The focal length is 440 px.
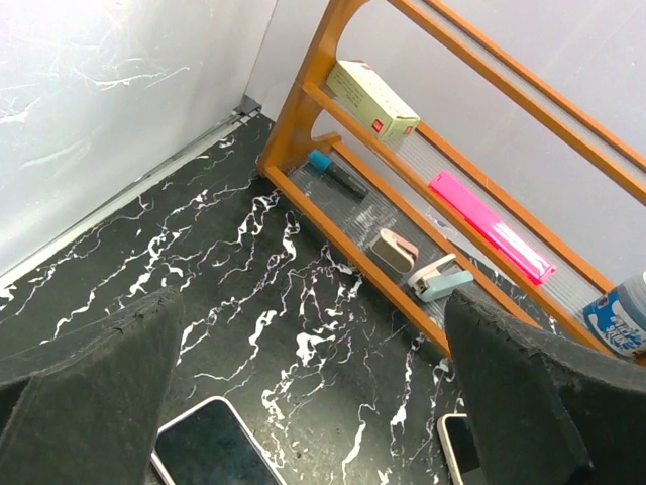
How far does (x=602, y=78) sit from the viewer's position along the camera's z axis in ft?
1.85

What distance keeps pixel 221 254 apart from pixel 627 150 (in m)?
0.44

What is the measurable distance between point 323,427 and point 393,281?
0.23 meters

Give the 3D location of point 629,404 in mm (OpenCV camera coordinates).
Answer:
(44, 23, 62)

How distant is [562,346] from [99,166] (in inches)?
18.57

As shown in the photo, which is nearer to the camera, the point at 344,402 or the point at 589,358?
the point at 589,358

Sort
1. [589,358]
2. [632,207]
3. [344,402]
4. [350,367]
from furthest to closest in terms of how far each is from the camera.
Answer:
[632,207], [350,367], [344,402], [589,358]

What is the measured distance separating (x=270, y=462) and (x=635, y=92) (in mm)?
618

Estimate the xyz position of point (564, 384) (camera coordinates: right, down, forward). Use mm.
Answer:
(44, 26, 78)

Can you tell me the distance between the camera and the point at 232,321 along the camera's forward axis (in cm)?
45.3

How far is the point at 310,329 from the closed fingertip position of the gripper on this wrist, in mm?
349

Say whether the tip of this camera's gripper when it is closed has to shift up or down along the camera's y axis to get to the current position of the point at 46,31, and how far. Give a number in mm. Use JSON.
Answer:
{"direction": "up", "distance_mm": 166}

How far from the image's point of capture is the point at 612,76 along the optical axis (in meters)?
0.56

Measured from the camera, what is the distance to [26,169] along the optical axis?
0.36 m

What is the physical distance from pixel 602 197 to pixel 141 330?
0.70 metres

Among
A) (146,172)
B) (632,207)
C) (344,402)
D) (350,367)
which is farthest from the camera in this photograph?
(632,207)

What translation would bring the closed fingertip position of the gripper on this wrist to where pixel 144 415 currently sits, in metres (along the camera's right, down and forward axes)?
(-0.044, 0.027, -0.034)

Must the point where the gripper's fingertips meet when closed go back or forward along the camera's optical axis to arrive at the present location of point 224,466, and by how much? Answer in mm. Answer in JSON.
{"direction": "forward", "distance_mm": 203}

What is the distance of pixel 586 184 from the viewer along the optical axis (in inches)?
25.13

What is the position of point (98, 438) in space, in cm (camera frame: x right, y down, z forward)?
(-4.8, 4.2, 9.1)

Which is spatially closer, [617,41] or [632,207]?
[617,41]

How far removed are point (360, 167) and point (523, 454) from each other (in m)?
0.63

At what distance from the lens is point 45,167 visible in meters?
0.38

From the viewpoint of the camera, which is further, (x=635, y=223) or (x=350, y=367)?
(x=635, y=223)

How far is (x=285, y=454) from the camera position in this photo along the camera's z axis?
0.39 metres

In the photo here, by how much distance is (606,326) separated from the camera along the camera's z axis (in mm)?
436

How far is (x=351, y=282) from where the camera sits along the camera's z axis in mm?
567
